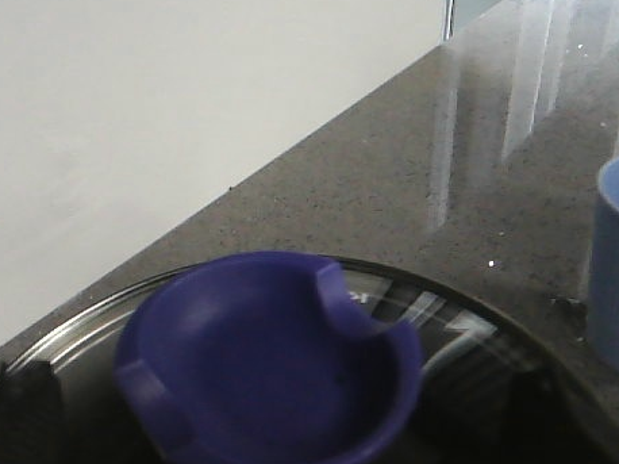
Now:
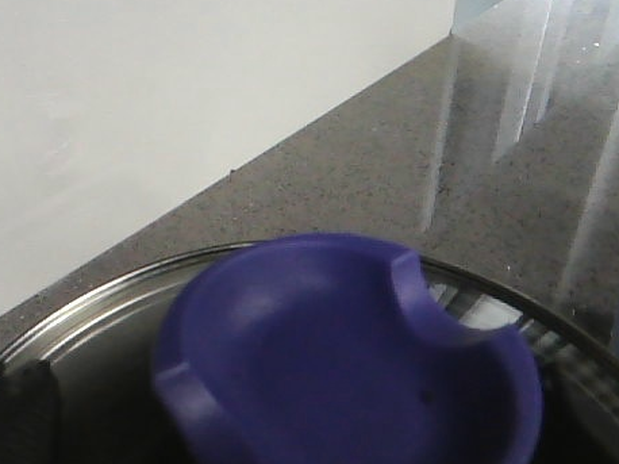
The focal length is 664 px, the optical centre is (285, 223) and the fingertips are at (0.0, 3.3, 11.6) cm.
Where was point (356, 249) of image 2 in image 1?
[288, 263]
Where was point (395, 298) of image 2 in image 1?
[320, 301]
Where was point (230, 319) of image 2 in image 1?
[183, 325]
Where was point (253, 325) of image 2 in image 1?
[203, 328]
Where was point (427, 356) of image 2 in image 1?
[342, 346]
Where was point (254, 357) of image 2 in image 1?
[202, 354]
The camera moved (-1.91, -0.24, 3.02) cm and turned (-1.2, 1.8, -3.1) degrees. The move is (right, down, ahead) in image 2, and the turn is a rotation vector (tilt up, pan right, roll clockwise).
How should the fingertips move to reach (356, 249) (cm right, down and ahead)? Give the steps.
Same point in image 1: (288, 263)
Lens distortion: small
Without the rotation = (288, 263) rotated by (1.2, -1.8, 3.1) degrees = (265, 249)
Shift in x = 265 - 356 = -91 px
Pixels from centre = 265 - 285 = -20 px
Depth = (focal length * move right - pixels from centre * move ahead) / shift = (664 * (-1.91) - (-20) * 3.02) / (-91) = (-1268.24 - (-60.4)) / (-91) = -1207.84 / (-91) = 13.3 cm
Right of the camera = (x - centre x) * depth / focal length = (356 - 285) * 13.3 / 664 = 1.4 cm
Down from the camera = (y - centre y) * depth / focal length = (249 - 223) * 13.3 / 664 = 0.5 cm
Offset = (right, down, depth) - fingertips = (1.4, 0.5, 13.3) - (0.0, 3.3, 11.6) = (1.4, -2.8, 1.7) cm
Between the fingers? no
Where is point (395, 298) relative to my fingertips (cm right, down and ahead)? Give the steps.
Same point in image 1: (320, 301)
Lens distortion: small
Without the rotation = (320, 301) rotated by (1.2, -1.8, 3.1) degrees = (295, 288)
Shift in x = 295 - 395 = -100 px
Pixels from centre = 295 - 285 = 10 px
Depth = (focal length * move right - pixels from centre * move ahead) / shift = (664 * (-1.91) - 10 * 3.02) / (-100) = (-1268.24 - 30.2) / (-100) = -1298.44 / (-100) = 13.0 cm
Right of the camera = (x - centre x) * depth / focal length = (395 - 285) * 13.0 / 664 = 2.2 cm
Down from the camera = (y - centre y) * depth / focal length = (298 - 223) * 13.0 / 664 = 1.5 cm
Offset = (right, down, depth) - fingertips = (2.2, 1.5, 13.0) - (0.0, 3.3, 11.6) = (2.2, -1.8, 1.4) cm
Between the fingers? no
